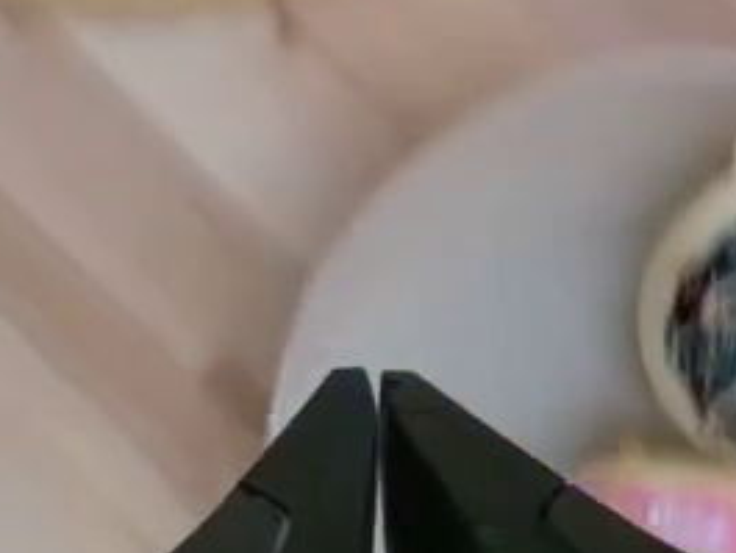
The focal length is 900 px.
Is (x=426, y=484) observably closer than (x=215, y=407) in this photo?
Yes

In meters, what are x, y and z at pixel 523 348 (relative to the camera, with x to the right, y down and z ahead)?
(0.041, 0.019, 0.243)

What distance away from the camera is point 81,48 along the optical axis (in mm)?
237

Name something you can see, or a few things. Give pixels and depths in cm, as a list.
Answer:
- pink donut [706,521]: 22.5 cm

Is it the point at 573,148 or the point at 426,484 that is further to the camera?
the point at 573,148

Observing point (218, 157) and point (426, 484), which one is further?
point (218, 157)

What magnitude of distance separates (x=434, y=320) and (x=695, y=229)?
67mm

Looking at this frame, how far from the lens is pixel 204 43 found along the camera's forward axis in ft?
0.78

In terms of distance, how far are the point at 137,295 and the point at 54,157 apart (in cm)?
4.4

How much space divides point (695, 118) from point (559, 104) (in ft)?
0.11

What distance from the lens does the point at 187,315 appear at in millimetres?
249

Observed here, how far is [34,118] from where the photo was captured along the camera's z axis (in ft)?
0.79

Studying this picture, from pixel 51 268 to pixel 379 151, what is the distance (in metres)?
0.10

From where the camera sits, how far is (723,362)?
0.22 metres

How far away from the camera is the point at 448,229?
0.23m

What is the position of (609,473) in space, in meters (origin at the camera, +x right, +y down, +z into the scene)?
(0.061, 0.050, 0.237)

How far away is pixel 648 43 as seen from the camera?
9.51 inches

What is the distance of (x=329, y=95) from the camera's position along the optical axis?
0.791 feet
